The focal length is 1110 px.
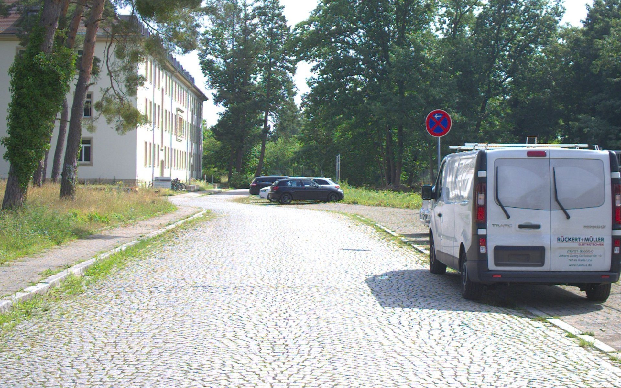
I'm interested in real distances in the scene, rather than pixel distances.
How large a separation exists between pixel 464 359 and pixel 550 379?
2.74 feet

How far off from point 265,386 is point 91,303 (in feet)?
17.6

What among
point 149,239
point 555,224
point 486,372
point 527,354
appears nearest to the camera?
point 486,372

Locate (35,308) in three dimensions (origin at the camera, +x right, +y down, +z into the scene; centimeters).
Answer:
(-306, 132, 1244)

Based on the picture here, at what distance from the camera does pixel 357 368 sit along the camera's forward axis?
27.6 feet

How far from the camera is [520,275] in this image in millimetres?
13293

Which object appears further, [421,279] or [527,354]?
[421,279]

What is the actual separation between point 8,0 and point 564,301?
65265 mm

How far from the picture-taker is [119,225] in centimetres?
2819

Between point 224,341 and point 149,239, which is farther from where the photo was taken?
point 149,239

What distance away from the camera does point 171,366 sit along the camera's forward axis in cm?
841

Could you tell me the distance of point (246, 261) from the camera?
1822cm

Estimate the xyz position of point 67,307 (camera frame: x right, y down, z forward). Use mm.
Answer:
(-2661, 1290, 12234)

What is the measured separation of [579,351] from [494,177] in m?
3.91

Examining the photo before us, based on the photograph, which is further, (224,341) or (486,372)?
(224,341)

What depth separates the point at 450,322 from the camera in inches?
440

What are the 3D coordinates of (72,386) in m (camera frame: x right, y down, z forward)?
(-1.62, 1.34, 7.63)

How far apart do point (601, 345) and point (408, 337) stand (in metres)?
1.91

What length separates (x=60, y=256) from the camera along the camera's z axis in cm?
1844

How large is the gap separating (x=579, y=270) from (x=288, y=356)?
560 cm

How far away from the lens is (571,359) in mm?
9258

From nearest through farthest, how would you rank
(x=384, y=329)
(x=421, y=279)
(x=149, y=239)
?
(x=384, y=329)
(x=421, y=279)
(x=149, y=239)

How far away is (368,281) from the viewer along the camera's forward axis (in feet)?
50.0
